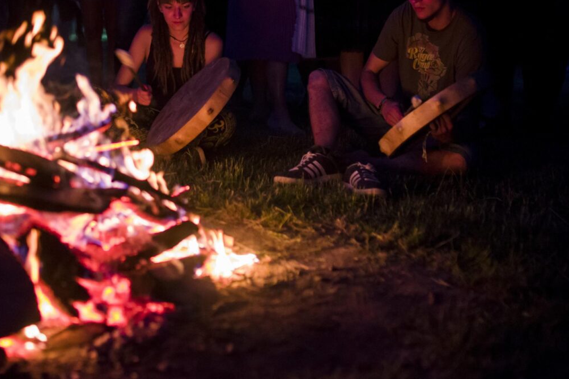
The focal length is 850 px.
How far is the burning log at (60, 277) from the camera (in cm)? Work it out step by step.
Endpoints: (37, 229), (89, 298)
Actual span ≈ 33.5 cm
Span in the image = sqrt((89 - 37)^2 + (298 - 229)^2) = 86 px
Distance = focal length * actual span / span in the image = 850 * 33.5 / 86 = 331.1 cm
